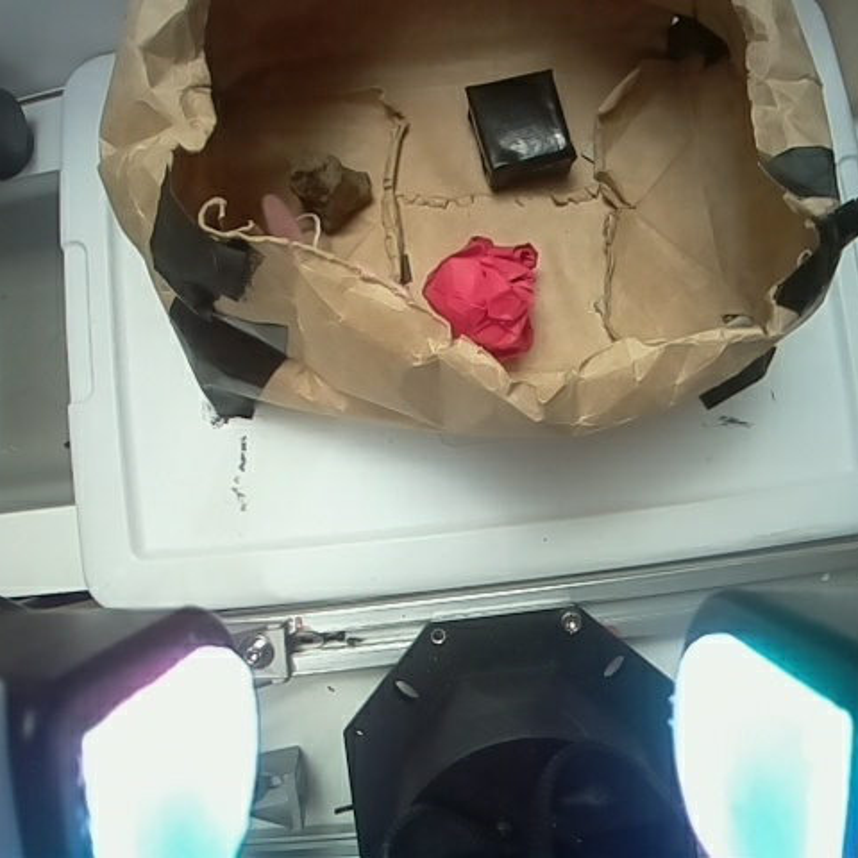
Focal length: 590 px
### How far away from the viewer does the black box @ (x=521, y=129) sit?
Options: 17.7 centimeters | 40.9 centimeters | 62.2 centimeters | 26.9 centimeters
26.9 centimeters

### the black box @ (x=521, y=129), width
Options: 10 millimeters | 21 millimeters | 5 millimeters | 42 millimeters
42 millimeters

